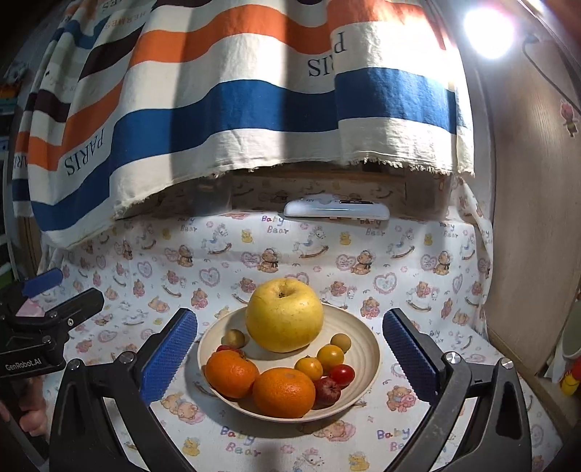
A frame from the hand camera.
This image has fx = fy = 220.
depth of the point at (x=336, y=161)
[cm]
31 centimeters
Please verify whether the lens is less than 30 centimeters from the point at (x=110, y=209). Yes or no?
Yes
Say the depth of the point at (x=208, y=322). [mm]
296 millimeters
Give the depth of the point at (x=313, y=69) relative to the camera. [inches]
11 inches
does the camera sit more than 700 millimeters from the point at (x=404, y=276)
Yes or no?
No
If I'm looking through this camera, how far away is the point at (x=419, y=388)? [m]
0.06 meters
